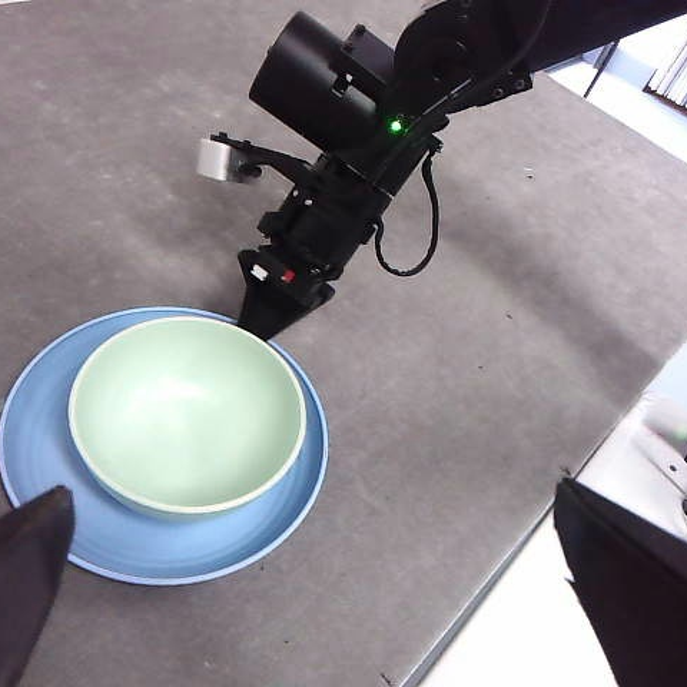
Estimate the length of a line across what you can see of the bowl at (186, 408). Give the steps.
Actual span ≈ 14.4 cm
Opposite edges: (69, 415), (305, 415)
Apparent span = 305 - 69 = 236 px
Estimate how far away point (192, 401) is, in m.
0.448
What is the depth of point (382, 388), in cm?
50.6
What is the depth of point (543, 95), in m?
0.943
